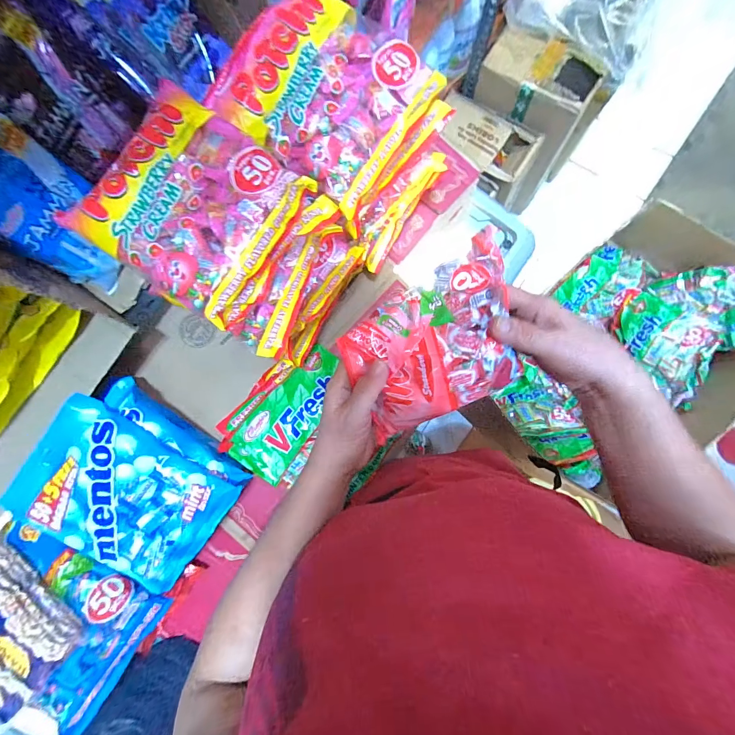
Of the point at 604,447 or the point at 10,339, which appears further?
the point at 10,339

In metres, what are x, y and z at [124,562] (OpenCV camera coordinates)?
(-0.259, 0.208, 0.374)

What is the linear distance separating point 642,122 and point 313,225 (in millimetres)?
1683

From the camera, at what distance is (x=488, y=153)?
0.984 metres

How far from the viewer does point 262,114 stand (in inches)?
12.73

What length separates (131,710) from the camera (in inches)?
17.67

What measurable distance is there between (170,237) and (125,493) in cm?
26.4

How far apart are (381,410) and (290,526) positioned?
0.428 ft

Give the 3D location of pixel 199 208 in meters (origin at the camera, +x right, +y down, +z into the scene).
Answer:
(-0.140, -0.133, 0.292)

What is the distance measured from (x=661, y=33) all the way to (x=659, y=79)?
194 millimetres

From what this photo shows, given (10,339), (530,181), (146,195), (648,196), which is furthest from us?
(648,196)

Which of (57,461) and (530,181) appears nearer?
(57,461)

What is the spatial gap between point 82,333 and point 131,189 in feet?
0.642

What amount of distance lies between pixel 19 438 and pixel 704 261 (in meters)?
1.044

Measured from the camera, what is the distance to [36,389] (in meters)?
0.393

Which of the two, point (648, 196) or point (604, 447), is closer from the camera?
point (604, 447)

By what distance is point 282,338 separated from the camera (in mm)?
365

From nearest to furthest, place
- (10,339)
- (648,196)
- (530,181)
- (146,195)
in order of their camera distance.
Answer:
(146,195) < (10,339) < (530,181) < (648,196)

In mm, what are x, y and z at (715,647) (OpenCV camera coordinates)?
(151, 122, 153)

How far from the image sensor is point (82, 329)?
39.4 cm

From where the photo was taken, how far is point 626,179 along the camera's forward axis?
1.324 metres

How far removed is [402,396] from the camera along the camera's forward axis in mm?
314

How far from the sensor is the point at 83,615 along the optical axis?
352 millimetres
